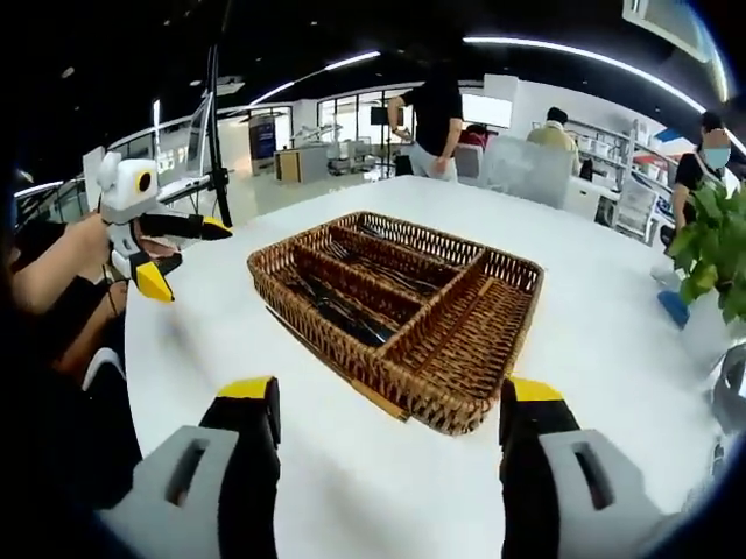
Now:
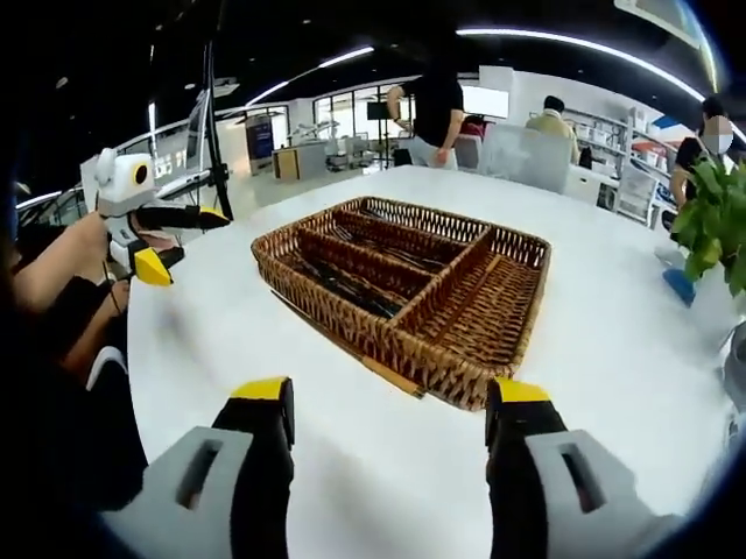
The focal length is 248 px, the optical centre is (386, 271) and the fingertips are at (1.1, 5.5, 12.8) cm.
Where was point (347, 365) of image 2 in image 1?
[337, 386]
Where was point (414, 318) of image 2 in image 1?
[402, 345]
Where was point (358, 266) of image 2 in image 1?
[351, 287]
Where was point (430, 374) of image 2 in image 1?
[414, 401]
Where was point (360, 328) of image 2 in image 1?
[350, 353]
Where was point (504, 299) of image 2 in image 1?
[493, 325]
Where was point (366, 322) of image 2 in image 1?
[355, 349]
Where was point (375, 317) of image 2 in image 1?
[364, 346]
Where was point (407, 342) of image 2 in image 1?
[393, 372]
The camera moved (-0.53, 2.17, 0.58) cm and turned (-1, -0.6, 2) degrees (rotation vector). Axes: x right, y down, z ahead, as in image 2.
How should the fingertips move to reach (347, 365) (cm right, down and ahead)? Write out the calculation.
Match in image 1: (337, 386)
Lens distortion: too large to triangulate
Depth by eye ~ 20.7 cm
Right of the camera ~ -3.4 cm
Down from the camera ~ 8.4 cm
Offset = (right, down, depth) - fingertips = (-3.4, 8.4, 20.7) - (1.1, 5.5, 12.8) = (-4.5, 2.9, 7.9) cm
Between the fingers? no
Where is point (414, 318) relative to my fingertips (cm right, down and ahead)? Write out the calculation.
Match in image 1: (402, 345)
Lens distortion: too large to triangulate
Depth by eye ~ 20.9 cm
Right of the camera = (x - centre x) * depth / focal length = (414 - 386) * 20.9 / 248 = 2.4 cm
Down from the camera = (y - centre y) * depth / focal length = (318 - 271) * 20.9 / 248 = 4.0 cm
Offset = (right, down, depth) - fingertips = (2.4, 4.0, 20.9) - (1.1, 5.5, 12.8) = (1.3, -1.5, 8.1) cm
Between the fingers? no
